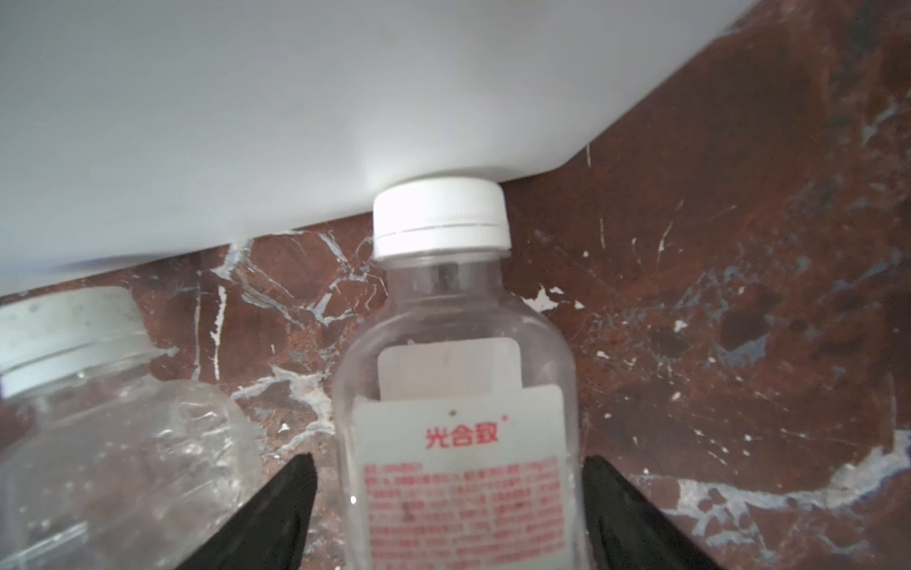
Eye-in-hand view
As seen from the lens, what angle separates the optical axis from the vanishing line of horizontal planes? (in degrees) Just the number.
87
